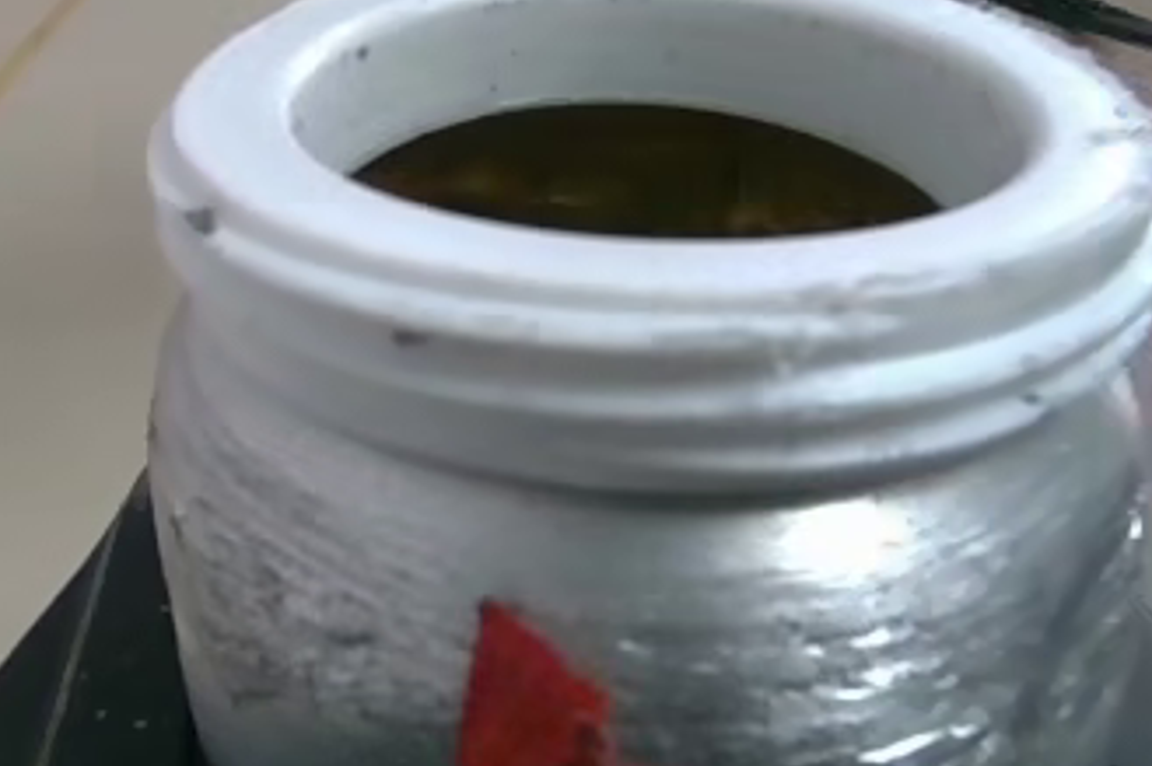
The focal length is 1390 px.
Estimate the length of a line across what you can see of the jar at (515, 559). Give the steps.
True span ≈ 4.3 cm
Endpoints: (164, 548), (1140, 579)
Apparent span = sqrt((1140 - 164)^2 + (579 - 548)^2) = 976 px
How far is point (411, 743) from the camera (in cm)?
5.7
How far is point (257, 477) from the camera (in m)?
0.057
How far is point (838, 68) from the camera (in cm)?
6.8
